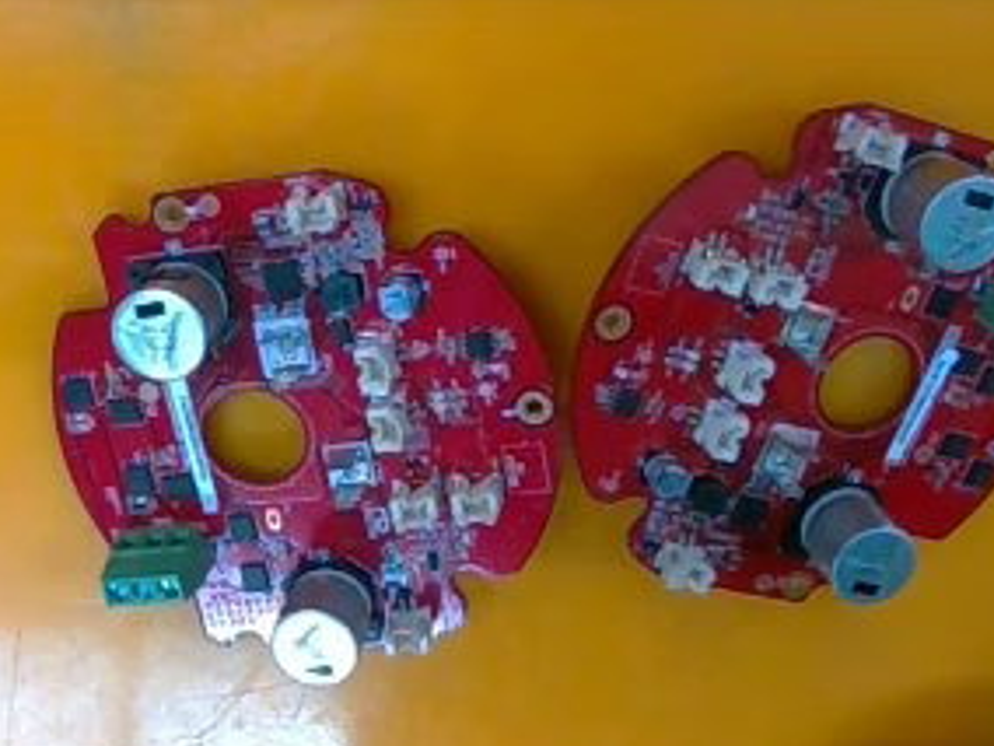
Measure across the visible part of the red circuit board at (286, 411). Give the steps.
True size: about 9.0 cm
Edges: (57, 411), (554, 411)
Size in the image = 554 - 57 = 497 px
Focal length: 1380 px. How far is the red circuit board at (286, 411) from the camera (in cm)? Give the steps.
Depth = focal length * true size / size in the image = 1380 * 9.0 / 497 = 25.0 cm
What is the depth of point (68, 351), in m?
0.246
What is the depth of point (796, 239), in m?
0.228
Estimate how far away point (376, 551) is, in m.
0.253
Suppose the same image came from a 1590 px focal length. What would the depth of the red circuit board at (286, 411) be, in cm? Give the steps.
Depth = focal length * true size / size in the image = 1590 * 9.0 / 497 = 28.8 cm
